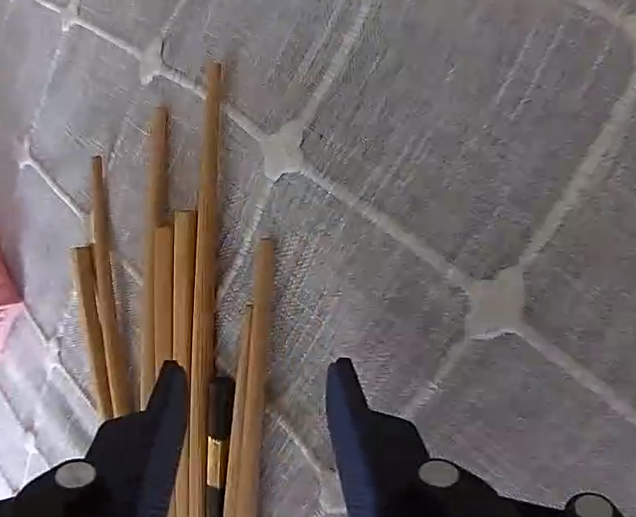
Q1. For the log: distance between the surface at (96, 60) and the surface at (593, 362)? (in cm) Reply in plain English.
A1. roughly 20 cm

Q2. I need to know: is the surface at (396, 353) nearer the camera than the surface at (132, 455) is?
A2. No.

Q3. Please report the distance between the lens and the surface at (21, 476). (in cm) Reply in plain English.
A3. The surface at (21, 476) sits about 26 cm away.

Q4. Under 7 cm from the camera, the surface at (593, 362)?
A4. No.

